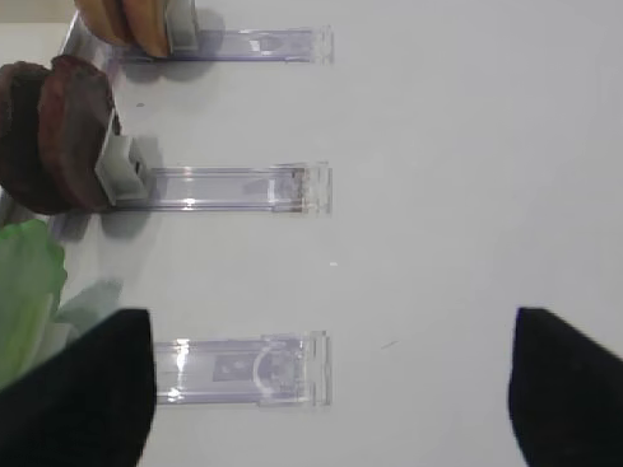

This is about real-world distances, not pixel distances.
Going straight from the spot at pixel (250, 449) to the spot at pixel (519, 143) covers 271 millimeters.
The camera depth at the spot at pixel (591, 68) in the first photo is 471 millimeters.
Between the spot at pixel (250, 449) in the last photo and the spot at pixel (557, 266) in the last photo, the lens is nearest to the spot at pixel (250, 449) in the last photo.
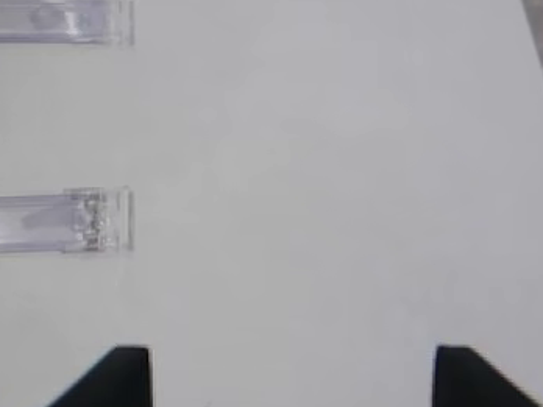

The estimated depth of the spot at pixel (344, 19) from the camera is 525 millimeters.
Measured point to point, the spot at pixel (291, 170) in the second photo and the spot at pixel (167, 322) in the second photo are 120 millimeters apart.
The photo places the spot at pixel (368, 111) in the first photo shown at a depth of 453 millimeters.
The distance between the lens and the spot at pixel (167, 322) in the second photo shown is 400 millimeters.
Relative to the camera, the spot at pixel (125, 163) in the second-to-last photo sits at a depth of 380 millimeters.
